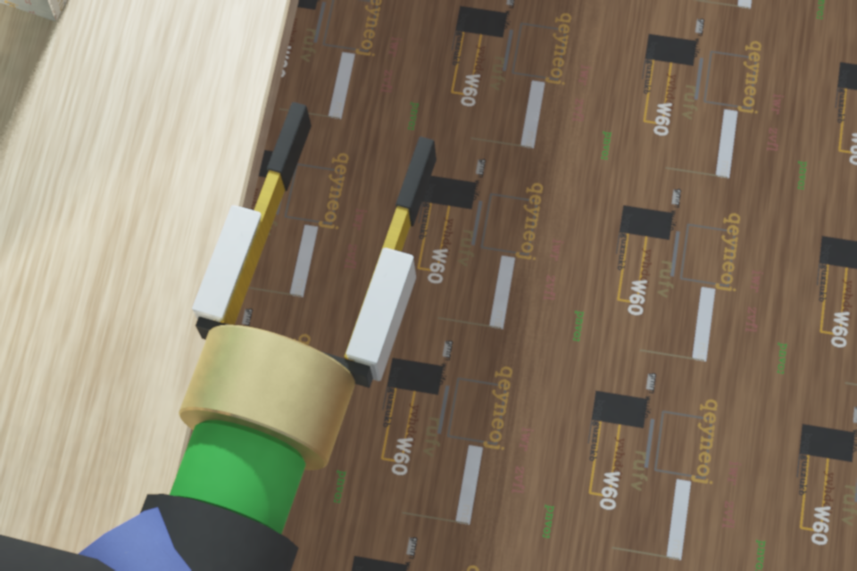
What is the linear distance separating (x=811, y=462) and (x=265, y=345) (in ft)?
3.86

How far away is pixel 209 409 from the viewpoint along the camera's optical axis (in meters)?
0.89

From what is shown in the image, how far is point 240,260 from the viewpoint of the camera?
940 millimetres

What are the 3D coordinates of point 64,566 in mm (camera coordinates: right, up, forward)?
(-159, -123, 827)

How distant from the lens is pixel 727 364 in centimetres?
200.4

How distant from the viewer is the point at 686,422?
198.0cm

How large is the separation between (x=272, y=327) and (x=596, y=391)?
352 millimetres

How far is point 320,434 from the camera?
90.3cm

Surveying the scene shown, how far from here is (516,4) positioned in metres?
2.17

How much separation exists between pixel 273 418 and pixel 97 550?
0.10 meters

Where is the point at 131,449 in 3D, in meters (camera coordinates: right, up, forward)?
(-0.158, -0.087, 1.005)

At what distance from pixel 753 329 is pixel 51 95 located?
3.617 ft

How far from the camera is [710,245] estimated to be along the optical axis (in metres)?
2.06

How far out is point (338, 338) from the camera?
201.8 cm

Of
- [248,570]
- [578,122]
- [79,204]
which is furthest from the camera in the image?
[578,122]

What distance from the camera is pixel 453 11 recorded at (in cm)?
216.9

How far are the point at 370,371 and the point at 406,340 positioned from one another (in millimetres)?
1092

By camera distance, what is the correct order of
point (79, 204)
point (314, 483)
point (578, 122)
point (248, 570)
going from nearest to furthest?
point (248, 570)
point (79, 204)
point (314, 483)
point (578, 122)

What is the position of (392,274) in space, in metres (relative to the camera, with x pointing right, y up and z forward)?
(-0.018, 0.006, 0.933)

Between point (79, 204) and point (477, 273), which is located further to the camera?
point (477, 273)

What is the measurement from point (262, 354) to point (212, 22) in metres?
0.28

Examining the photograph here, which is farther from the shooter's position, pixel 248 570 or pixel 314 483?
pixel 314 483

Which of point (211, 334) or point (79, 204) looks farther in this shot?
point (79, 204)
